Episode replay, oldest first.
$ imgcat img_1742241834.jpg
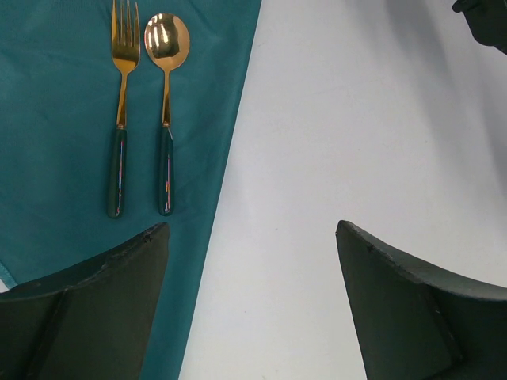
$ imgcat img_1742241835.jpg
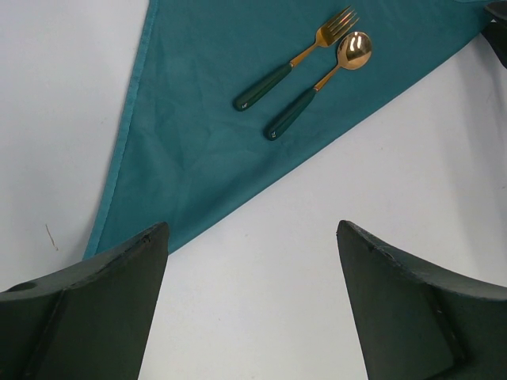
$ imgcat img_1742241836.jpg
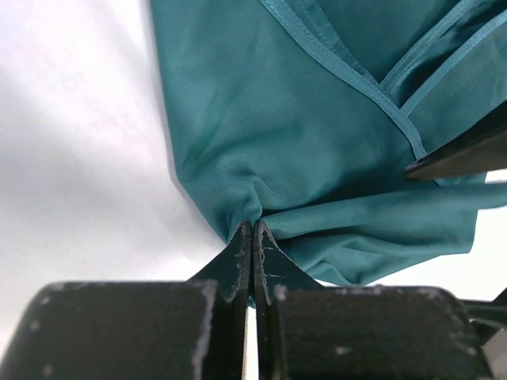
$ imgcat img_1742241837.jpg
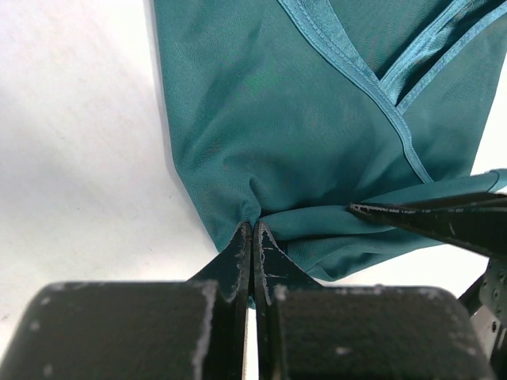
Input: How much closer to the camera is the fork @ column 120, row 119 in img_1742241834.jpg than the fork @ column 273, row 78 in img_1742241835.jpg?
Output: 6.6 centimeters.
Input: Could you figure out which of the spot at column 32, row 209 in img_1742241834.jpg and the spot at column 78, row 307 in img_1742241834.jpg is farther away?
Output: The spot at column 32, row 209 in img_1742241834.jpg.
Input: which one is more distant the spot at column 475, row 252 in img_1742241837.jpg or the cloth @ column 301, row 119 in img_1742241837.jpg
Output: The cloth @ column 301, row 119 in img_1742241837.jpg.
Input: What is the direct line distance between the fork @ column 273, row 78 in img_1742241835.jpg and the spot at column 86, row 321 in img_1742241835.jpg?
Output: 32.7 centimeters.
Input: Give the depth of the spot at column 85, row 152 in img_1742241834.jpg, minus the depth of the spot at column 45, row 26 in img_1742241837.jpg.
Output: 17.7 centimeters.
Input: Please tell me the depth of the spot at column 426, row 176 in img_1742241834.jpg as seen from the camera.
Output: 37.9 centimeters.
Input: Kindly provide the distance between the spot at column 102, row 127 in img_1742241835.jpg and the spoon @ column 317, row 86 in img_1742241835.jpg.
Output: 24.5 centimeters.
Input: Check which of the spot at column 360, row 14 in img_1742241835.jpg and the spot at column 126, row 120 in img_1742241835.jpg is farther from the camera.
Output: The spot at column 360, row 14 in img_1742241835.jpg.
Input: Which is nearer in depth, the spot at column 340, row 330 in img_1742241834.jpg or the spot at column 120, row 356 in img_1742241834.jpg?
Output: The spot at column 120, row 356 in img_1742241834.jpg.
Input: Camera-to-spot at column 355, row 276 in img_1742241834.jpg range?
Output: 12.4 centimeters.
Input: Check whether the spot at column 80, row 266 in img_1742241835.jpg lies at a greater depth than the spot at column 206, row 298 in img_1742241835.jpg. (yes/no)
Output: No.
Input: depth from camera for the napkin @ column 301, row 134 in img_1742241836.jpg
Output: 16.2 centimeters.
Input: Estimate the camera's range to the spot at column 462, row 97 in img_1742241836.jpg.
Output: 19.9 centimeters.
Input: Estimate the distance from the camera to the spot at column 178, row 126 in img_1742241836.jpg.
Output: 13.8 centimeters.
